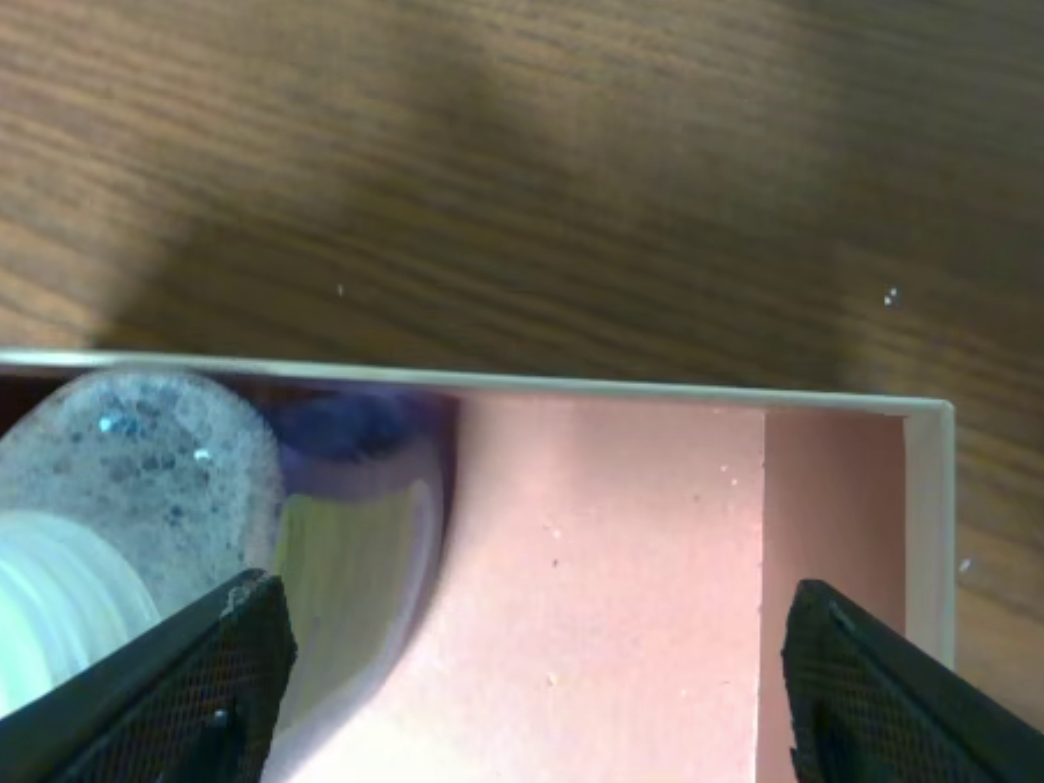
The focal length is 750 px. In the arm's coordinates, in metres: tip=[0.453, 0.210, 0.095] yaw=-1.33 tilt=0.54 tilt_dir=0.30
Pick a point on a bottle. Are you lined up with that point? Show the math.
Bottle: at (118, 495)
Going straight down, the gripper lands at: (542, 539)
Offset right in the image ≈ -0.060 m
Offset up in the image ≈ 0.017 m
Image right, in the arm's axes = (cos(yaw), sin(yaw)) = (cos(-1.33), sin(-1.33)) = (0.238, -0.971)
Image up, in the arm's axes = (-sin(yaw), cos(yaw)) = (0.971, 0.238)
Move = offset right * image right + offset up * image up = -0.060 * (0.238, -0.971) + 0.017 * (0.971, 0.238) = (0.002, 0.062) m
New position = tip + move = (0.453, 0.210) + (0.002, 0.062) = (0.455, 0.272) m
Length of the move = sqrt(0.002^2 + 0.062^2) = 0.062 m
Lined up (within 0.02 m)? 0.062 >= 0.02, so no
